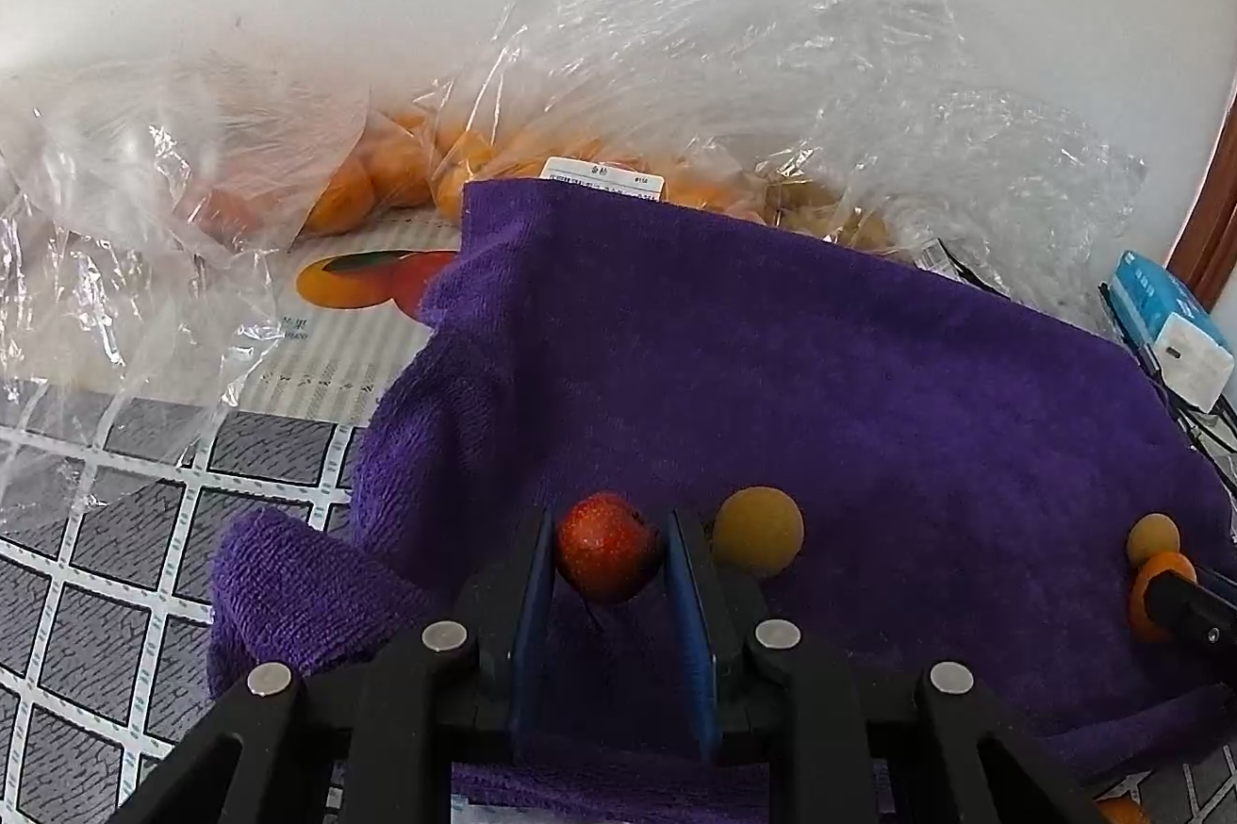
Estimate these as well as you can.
Given the location of the small red fruit at x=608, y=550, what camera-frame translation (left/right, up/down, forward/back) would bring the purple towel at x=970, y=456 to it? left 14.1 centimeters; down 0.2 centimeters; back 8.7 centimeters
With the dull yellow-brown round fruit at x=760, y=529 as reference, answer right or left: where is the purple towel at x=970, y=456 in the image? right
Estimate the width of the small red fruit at x=608, y=550: is it below 1 centimeter? True or false? false
